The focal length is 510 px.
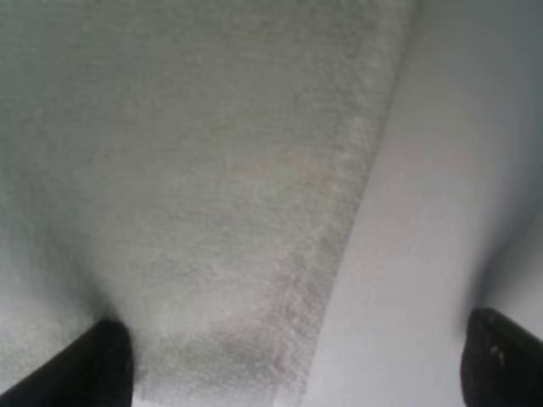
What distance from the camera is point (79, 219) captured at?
0.10m

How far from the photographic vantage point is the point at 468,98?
0.09 meters

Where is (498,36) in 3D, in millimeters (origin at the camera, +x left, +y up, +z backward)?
(-38, 27, -87)

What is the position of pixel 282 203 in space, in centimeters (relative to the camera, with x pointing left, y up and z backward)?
(-0.2, -0.1, -10.1)

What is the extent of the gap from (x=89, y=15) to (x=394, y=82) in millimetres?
52

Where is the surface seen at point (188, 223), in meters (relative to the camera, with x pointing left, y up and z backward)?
(0.016, -0.005, -0.102)

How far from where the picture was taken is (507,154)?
98 mm

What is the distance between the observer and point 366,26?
86 mm

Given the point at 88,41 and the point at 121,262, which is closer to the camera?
the point at 88,41

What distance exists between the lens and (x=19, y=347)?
119mm

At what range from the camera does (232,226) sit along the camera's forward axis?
10.3 centimetres

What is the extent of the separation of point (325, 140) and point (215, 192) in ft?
0.08

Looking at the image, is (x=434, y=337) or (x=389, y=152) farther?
(x=434, y=337)

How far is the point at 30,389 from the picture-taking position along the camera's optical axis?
0.08 meters

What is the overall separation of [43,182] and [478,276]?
0.09 metres

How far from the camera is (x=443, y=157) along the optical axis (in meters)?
0.10

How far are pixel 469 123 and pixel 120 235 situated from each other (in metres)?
0.07

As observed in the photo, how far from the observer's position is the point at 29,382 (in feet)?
0.27

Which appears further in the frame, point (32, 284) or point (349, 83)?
point (32, 284)

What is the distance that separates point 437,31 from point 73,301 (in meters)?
0.09

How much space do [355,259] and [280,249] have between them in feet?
0.05
